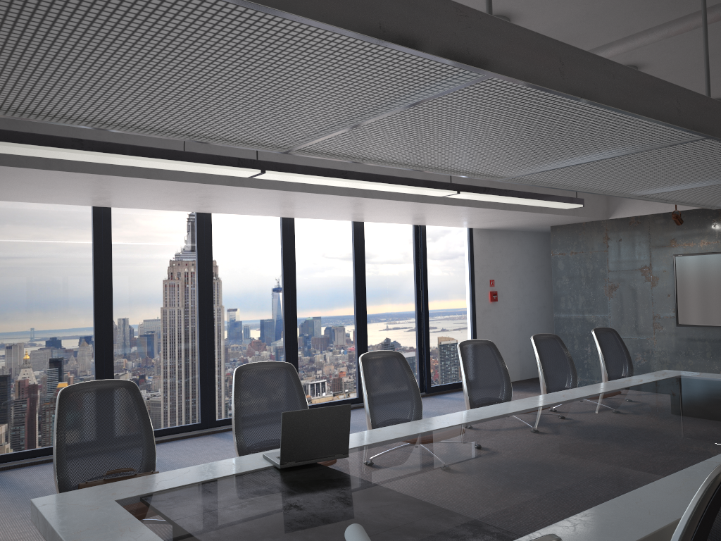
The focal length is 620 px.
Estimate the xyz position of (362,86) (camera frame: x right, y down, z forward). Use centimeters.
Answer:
(1, -65, 221)

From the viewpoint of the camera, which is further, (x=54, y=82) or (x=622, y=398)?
(x=622, y=398)

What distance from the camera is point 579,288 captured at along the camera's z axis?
9.52m

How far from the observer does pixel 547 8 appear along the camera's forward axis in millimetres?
3973

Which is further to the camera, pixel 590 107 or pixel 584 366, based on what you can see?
pixel 584 366

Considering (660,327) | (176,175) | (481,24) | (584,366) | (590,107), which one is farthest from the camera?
(584,366)

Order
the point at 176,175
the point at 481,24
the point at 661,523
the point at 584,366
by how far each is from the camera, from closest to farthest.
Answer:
the point at 481,24
the point at 661,523
the point at 176,175
the point at 584,366

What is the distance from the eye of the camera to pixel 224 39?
1773 millimetres

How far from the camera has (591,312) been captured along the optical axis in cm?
937

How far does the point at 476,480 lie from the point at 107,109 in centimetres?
216

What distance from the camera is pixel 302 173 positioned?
15.2 feet

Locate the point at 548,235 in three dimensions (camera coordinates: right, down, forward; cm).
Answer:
(342, -63, 1132)

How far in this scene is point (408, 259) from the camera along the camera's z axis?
30.6 feet

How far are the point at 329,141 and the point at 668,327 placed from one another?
7.09m

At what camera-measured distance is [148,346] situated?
6.89m

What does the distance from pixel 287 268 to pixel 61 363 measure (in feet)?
9.37

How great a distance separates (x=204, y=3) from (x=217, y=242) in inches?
238

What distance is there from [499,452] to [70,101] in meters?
2.52

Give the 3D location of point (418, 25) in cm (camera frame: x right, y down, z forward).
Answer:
(17, -73, 185)

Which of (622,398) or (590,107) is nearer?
(590,107)

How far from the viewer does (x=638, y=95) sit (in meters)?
2.63

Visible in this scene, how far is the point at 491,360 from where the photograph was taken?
5.09 metres

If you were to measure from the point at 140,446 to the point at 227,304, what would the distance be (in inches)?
171
